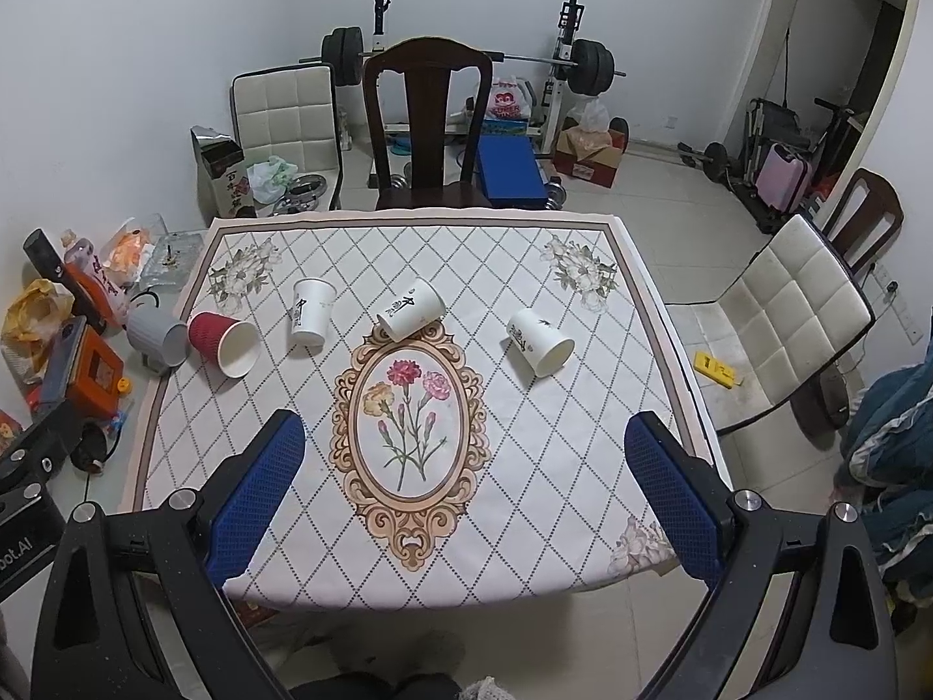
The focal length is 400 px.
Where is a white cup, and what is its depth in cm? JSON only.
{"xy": [540, 341], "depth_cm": 54.8}
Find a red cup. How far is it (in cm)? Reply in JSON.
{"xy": [229, 341], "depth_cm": 50.4}
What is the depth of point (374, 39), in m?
1.673
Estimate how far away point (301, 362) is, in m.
0.563
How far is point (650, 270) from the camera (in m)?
1.798
